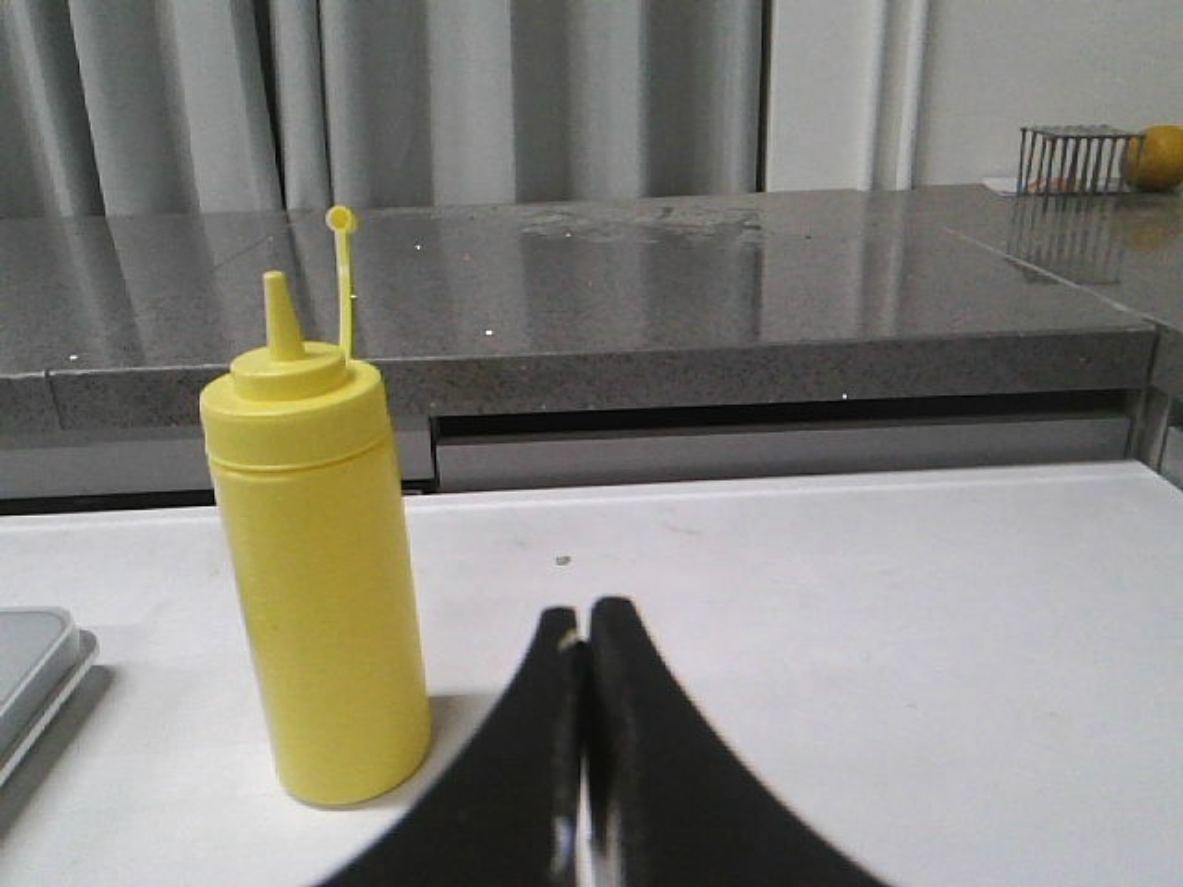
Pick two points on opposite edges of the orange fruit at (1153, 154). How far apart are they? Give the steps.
True size ~ 6.8 cm
Edge pixels: (1153, 126), (1153, 189)
Apparent size = 189 - 126 = 63 px
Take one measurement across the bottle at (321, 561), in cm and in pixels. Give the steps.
True size ~ 20.1 cm
Edge pixels: (269, 272), (364, 799)
Apparent size = sqrt((364 - 269)**2 + (799 - 272)**2) = 535 px
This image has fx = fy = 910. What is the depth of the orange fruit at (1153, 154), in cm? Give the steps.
Distance = focal length * true size / apparent size = 910 * 6.8 / 63 = 98.2 cm
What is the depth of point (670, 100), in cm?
112.0
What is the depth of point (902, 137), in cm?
110.0
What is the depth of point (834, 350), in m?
0.564
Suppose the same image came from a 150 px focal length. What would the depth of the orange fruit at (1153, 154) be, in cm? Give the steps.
Distance = focal length * true size / apparent size = 150 * 6.8 / 63 = 16.2 cm
